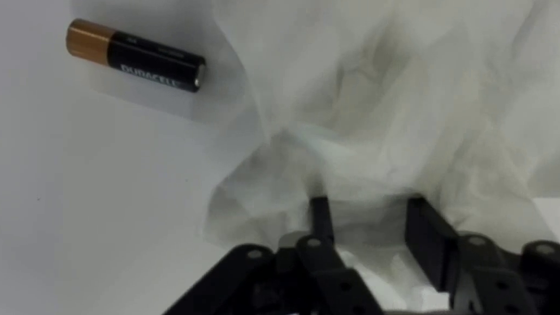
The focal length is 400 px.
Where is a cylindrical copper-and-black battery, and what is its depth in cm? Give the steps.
Position in the image: (160, 63)
Edge pixels: (67, 34), (202, 76)
Size in pixels = sqrt((202 - 67)^2 + (76 - 34)^2) = 141 px
Actual size: about 4.8 cm
Depth = focal length * actual size / size in pixels = 400 * 4.8 / 141 = 13.6 cm
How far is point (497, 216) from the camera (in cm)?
15.3
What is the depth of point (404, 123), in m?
0.14
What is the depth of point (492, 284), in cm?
9.7
